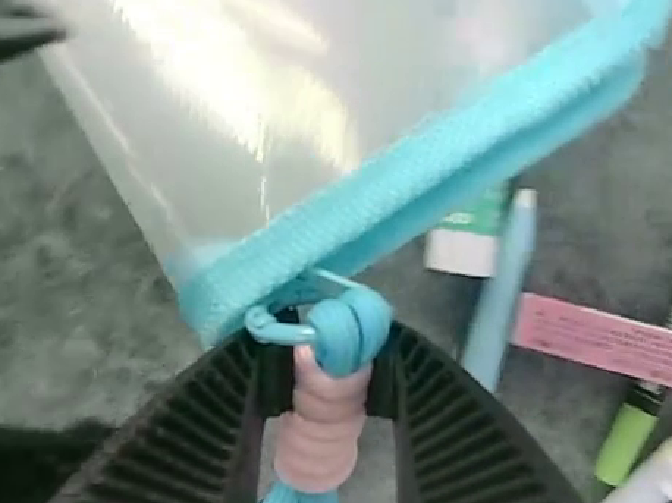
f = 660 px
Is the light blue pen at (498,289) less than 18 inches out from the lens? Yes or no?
Yes.
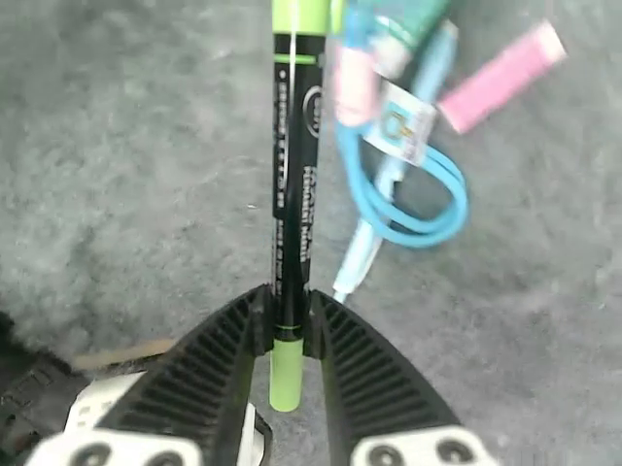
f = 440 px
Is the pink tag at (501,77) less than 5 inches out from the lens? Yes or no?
No.
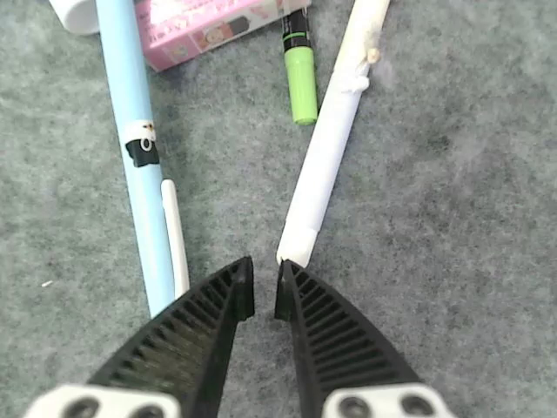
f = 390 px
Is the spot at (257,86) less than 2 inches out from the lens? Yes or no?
No.
